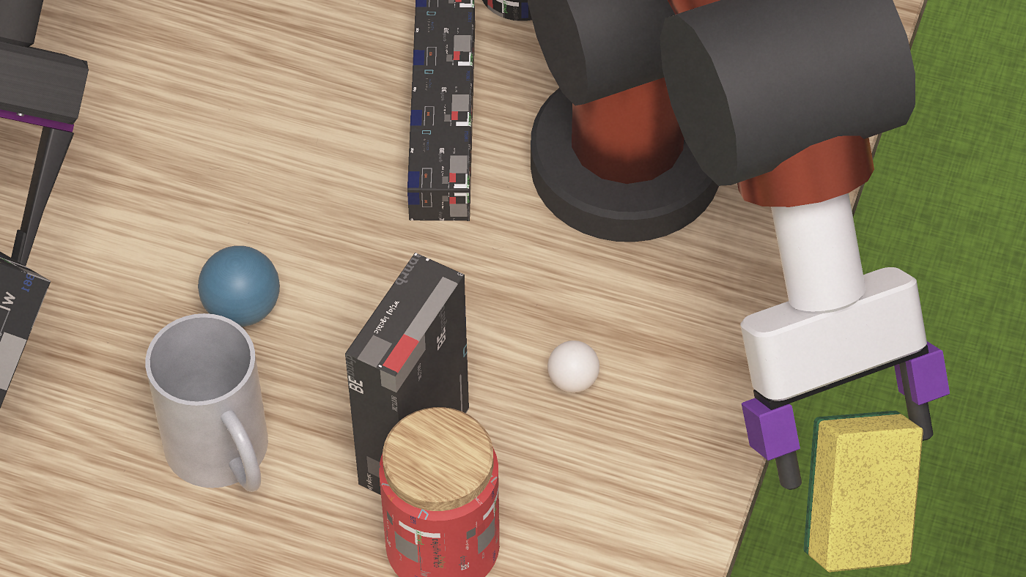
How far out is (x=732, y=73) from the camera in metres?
1.511

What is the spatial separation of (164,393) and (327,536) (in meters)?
0.153

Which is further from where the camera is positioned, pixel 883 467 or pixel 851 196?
pixel 851 196

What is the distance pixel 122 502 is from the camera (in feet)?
5.859

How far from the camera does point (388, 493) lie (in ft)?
5.475

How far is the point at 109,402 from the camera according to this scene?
183.1 centimetres

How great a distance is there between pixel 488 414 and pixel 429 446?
162 millimetres

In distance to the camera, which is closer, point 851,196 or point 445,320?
point 445,320

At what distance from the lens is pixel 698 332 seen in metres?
1.862

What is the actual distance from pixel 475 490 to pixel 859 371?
24.8 cm

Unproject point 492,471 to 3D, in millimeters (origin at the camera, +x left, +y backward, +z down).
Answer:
(13, -1669, 115)

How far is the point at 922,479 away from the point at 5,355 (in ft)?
4.028

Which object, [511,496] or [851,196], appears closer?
[511,496]

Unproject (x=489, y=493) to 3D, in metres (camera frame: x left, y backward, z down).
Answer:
(0.015, -1.670, 0.129)

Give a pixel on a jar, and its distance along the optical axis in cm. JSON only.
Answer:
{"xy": [440, 496], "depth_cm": 164.6}

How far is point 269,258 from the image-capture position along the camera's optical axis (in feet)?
6.231

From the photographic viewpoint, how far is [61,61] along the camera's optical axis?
171.5 centimetres

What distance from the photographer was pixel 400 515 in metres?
1.671

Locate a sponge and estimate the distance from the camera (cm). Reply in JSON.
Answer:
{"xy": [862, 490], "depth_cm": 165.4}
